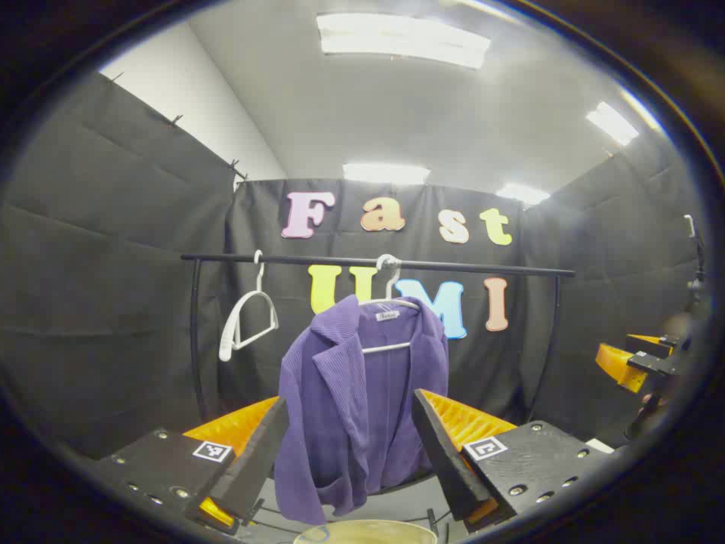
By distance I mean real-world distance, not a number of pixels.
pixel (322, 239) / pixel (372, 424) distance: 1.05 meters
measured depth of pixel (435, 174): 2.78 meters
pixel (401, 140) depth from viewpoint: 2.30 meters
